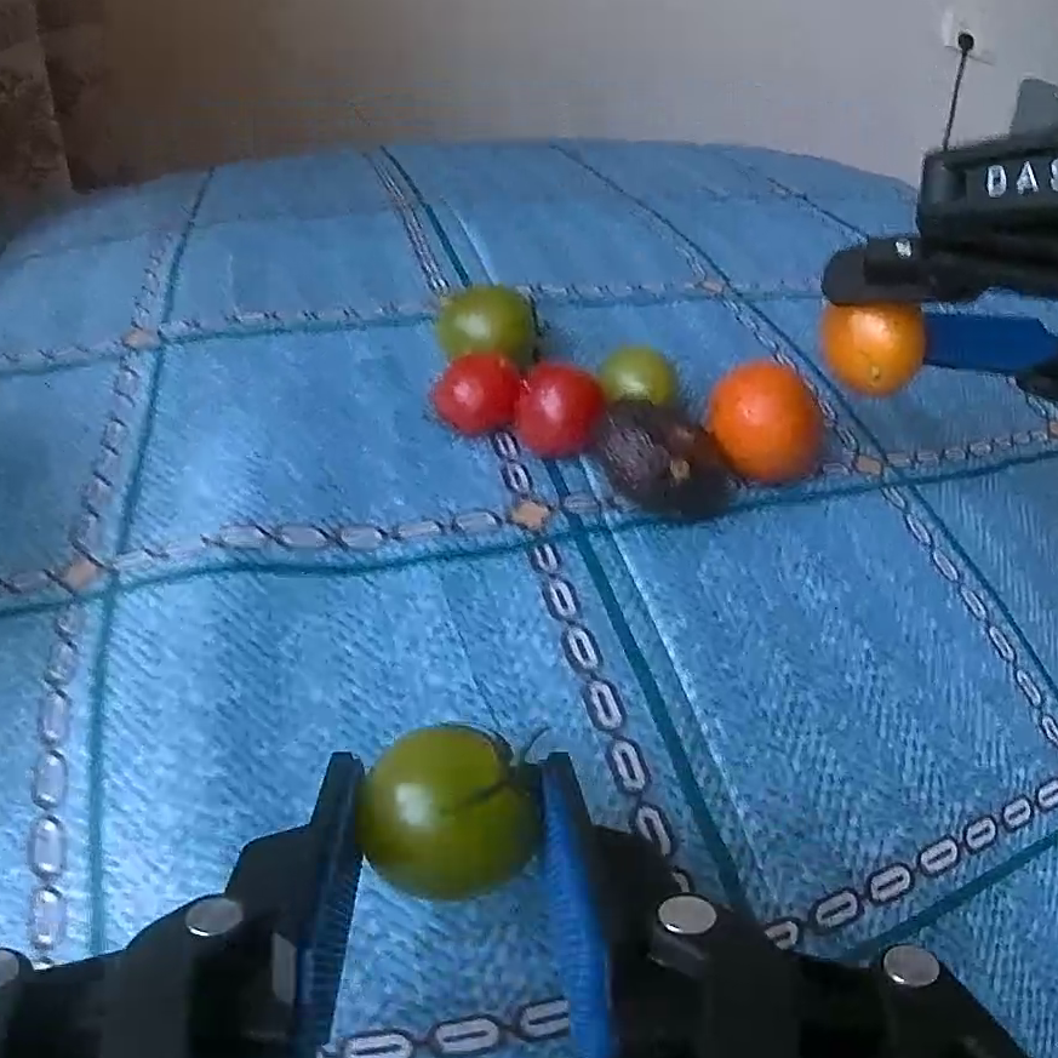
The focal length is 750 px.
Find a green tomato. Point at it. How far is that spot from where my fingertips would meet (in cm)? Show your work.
Where the fingertips would meet: pixel (445, 786), depth ≈ 13.1 cm
Green tomato: pixel (449, 822), depth ≈ 10.5 cm
Ahead = object depth − fingertip depth = 10.5 − 13.1 = -2.6 cm
Right of the fingertips ≈ 0.1 cm
Down from the fingertips ≈ -0.1 cm
Straight-line distance = √(ahead² + right² + down²) = √((-2.6)² + 0.1² + (-0.1)²) = 2.6 cm
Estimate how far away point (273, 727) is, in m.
0.158
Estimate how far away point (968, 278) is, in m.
0.134
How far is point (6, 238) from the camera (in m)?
0.374
